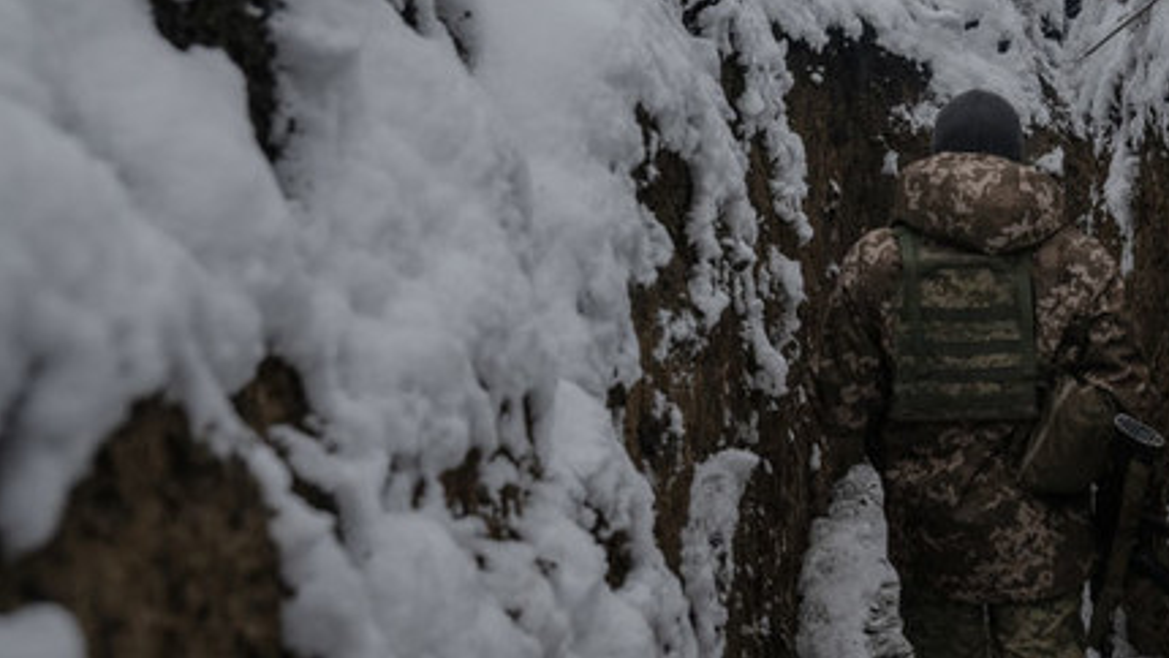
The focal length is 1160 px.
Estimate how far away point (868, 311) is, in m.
2.550
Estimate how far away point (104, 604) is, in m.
1.033
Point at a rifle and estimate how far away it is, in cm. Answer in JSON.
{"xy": [1126, 537], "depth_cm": 256.0}
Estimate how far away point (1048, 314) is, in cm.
247.5
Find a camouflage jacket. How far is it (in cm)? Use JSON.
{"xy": [977, 463], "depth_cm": 252.4}
